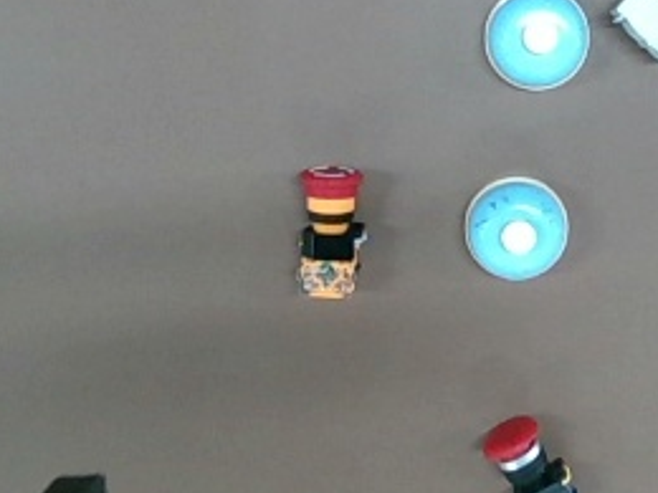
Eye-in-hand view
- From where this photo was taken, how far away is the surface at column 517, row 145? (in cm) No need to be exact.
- The camera is 60 cm from the surface at column 517, row 145.
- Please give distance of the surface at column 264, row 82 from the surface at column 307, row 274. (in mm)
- I'd say 123 mm.
